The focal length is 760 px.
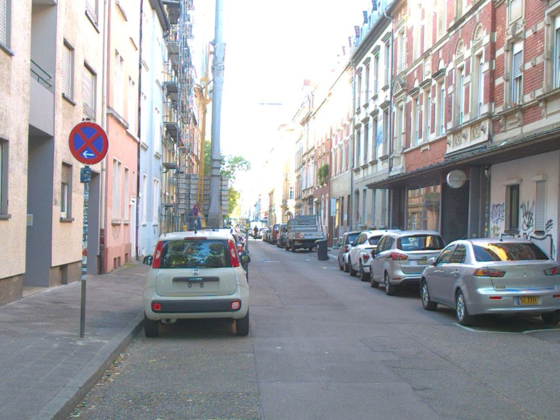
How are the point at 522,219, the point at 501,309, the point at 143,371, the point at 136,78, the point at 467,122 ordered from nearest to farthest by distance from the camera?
the point at 143,371 → the point at 501,309 → the point at 522,219 → the point at 467,122 → the point at 136,78

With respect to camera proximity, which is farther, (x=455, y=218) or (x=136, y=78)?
(x=136, y=78)

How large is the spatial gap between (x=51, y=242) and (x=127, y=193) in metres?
12.5

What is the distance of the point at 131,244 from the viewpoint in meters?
29.6

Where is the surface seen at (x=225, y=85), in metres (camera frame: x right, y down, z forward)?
(-3.19, -6.91, 44.61)

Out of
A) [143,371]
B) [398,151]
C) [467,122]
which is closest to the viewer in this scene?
[143,371]

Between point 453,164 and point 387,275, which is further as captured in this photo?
point 453,164

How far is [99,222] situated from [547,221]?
12659 millimetres

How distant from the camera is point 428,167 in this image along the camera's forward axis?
105 ft

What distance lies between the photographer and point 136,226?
3147 centimetres

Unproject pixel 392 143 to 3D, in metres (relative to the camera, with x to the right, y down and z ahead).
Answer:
(5.67, -3.19, 39.05)

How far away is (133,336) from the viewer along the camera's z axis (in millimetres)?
10995

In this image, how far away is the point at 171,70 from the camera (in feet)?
159

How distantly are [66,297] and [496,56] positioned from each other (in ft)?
50.6

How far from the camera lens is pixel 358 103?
5005cm

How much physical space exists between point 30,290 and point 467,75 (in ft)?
55.3

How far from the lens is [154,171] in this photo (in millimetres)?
36785

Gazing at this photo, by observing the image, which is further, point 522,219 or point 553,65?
point 522,219

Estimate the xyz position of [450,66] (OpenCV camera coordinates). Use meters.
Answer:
(6.23, -5.02, 28.62)

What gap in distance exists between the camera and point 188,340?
435 inches

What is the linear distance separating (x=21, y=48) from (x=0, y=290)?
4.28 metres

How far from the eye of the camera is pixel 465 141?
2648 cm

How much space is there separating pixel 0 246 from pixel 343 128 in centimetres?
4509
